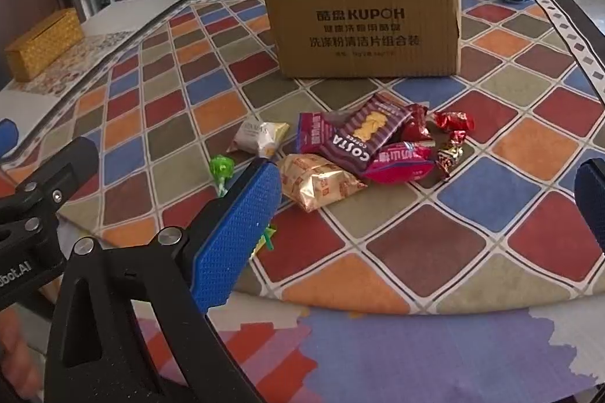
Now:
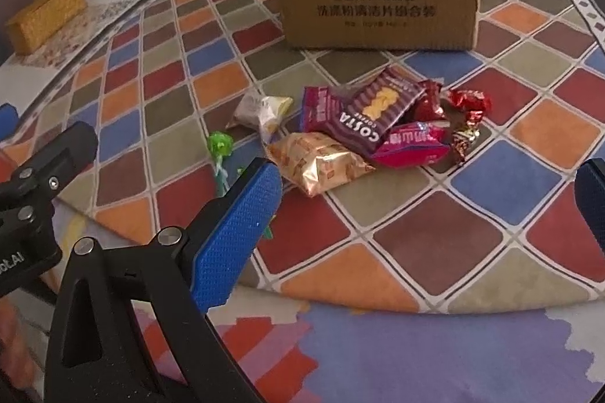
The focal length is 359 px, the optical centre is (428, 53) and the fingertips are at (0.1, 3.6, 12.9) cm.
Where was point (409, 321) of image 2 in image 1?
[403, 322]
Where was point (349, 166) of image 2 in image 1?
[342, 184]
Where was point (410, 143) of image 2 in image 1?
[398, 160]
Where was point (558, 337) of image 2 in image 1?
[542, 334]
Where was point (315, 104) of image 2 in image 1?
[309, 129]
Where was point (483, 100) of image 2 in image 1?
[466, 121]
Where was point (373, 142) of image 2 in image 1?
[364, 161]
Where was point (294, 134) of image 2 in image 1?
[291, 155]
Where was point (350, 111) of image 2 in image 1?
[342, 134]
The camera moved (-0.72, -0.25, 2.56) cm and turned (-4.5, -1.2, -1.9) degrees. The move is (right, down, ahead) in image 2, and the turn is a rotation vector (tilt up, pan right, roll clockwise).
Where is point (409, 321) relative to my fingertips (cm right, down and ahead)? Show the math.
In image 1: (403, 322)
Lens distortion: significant, but it mostly cancels in the depth
With the camera's turn undone = (403, 322) rotated by (4.5, 1.2, 1.9) degrees = (404, 279)
Shift in y = 279 - 321 = -42 px
Pixels from centre = 279 - 53 = 226 px
Depth = (focal length * move down - pixels from centre * move ahead) / shift = (359 * (-0.25) - 226 * 2.56) / (-42) = (-89.75 - 578.56) / (-42) = -668.31 / (-42) = 15.9 cm
Right of the camera ~ -1.1 cm
Down from the camera ~ 15.0 cm
From the fingertips = (right, down, depth) - fingertips = (-1.1, 15.0, 15.9) - (0.1, 3.6, 12.9) = (-1.2, 11.4, 3.0) cm
If I closed now, would that point be between the fingertips? no
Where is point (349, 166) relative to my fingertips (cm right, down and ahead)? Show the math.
In image 1: (342, 184)
Lens distortion: too large to triangulate
Depth ~ 25.5 cm
Right of the camera ~ -5.9 cm
Down from the camera ~ 8.5 cm
From the fingertips = (right, down, depth) - fingertips = (-5.9, 8.5, 25.5) - (0.1, 3.6, 12.9) = (-6.0, 4.9, 12.6) cm
If I closed now, would that point be between the fingertips? no
